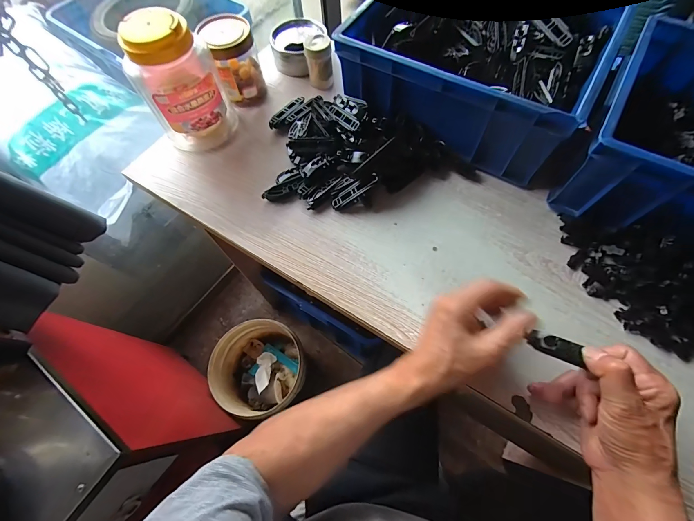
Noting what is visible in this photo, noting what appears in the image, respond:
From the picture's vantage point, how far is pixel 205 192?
18.92 inches

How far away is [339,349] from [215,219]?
77.2 centimetres

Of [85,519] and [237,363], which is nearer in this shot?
[85,519]

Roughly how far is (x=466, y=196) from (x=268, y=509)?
0.448 metres

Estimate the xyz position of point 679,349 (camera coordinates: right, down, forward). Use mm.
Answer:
(382, 102, 356)

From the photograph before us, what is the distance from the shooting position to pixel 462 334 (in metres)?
0.297

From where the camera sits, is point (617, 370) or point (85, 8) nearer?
point (617, 370)

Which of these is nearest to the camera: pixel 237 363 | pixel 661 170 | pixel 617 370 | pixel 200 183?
pixel 617 370

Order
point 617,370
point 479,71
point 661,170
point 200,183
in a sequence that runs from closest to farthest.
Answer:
point 617,370 → point 661,170 → point 479,71 → point 200,183

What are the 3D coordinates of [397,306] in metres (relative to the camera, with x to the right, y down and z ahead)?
(0.065, 0.060, 0.398)

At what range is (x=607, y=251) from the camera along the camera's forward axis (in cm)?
40.4

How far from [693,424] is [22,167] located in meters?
1.378

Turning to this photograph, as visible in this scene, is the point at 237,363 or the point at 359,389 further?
the point at 237,363

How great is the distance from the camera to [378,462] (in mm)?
529

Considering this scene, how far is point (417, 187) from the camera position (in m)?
0.471

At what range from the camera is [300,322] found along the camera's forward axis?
3.774ft

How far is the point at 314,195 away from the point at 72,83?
1.053 m

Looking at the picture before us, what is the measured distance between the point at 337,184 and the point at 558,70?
0.319 m

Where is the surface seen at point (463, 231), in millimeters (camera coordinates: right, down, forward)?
(165, -41, 438)

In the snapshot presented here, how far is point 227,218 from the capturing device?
1.508 feet

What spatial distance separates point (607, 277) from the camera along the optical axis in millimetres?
384

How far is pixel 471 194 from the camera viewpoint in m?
0.463

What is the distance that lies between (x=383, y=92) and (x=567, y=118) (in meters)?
0.237
